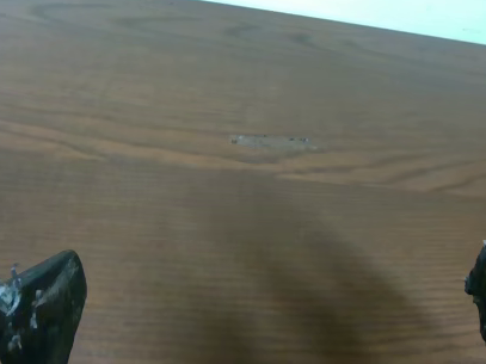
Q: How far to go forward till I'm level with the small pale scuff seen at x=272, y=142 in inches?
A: 10.4 inches.
